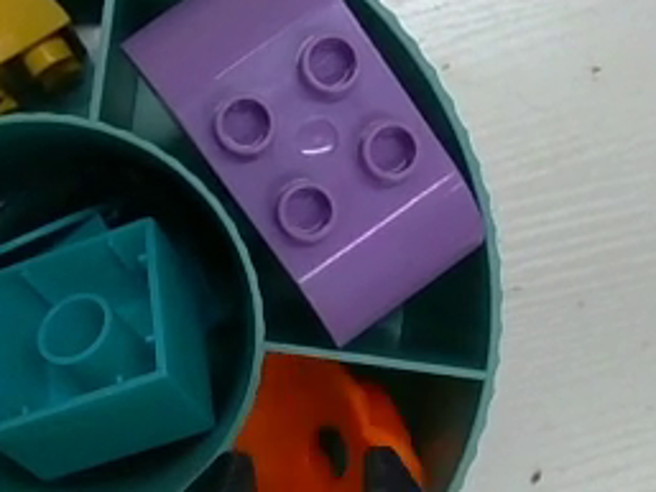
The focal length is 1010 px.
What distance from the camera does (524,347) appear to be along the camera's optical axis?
0.276 metres

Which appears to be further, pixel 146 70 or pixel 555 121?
pixel 555 121

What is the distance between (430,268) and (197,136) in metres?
0.043

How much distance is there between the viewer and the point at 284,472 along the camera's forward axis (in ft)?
0.631

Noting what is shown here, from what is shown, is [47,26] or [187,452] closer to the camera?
[187,452]

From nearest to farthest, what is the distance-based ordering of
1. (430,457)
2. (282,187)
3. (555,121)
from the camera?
(282,187) < (430,457) < (555,121)

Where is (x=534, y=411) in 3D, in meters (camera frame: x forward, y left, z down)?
(0.277, -0.057, 0.046)

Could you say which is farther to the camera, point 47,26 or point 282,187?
point 47,26

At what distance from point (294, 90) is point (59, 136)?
0.117 ft

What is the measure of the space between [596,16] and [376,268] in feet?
0.482

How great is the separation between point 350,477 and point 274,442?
17 mm

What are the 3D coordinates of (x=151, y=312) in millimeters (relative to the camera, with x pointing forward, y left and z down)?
(162, 28, 11)

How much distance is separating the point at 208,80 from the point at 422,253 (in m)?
0.043

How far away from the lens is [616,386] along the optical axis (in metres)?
0.280

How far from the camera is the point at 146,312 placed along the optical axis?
0.532ft

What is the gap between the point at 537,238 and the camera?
0.904ft

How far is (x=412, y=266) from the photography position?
0.539 ft

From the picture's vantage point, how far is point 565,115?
0.905ft

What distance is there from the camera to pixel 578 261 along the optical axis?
277 mm

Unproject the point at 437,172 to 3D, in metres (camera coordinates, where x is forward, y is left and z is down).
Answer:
(0.161, -0.017, -0.011)

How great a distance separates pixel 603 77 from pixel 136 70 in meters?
0.154

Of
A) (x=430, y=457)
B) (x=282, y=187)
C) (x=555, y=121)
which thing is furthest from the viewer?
(x=555, y=121)

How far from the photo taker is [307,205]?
0.158 metres
